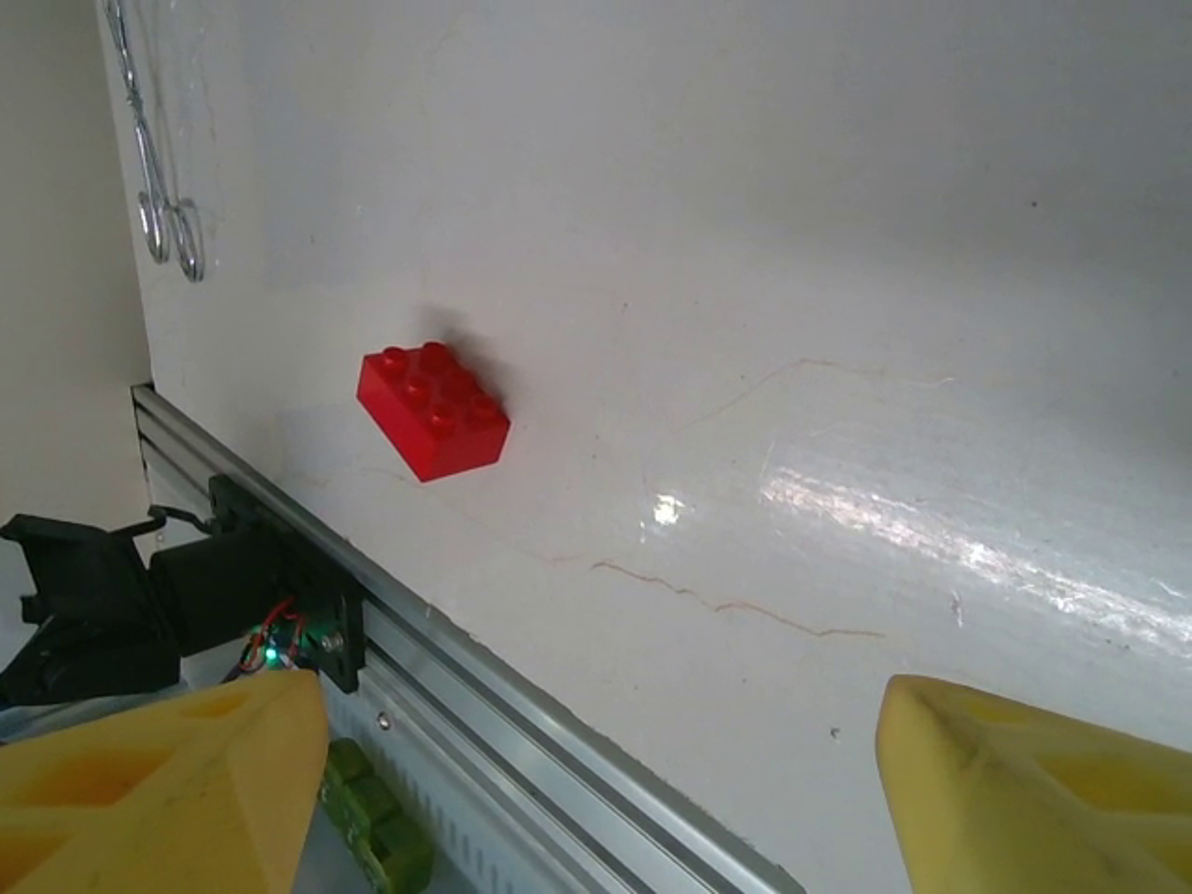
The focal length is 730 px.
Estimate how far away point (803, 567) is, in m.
0.180
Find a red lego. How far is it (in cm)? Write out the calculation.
Position in the image: (429, 405)
Edge pixels: (388, 348), (477, 466)
Apparent span = sqrt((477 - 388)**2 + (466 - 348)**2) = 148 px
Real span ~ 5.1 cm
Distance from the camera = focal length * real span / apparent span = 730 * 5.1 / 148 = 25.2 cm
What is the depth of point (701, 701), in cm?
21.5
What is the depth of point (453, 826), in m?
0.354
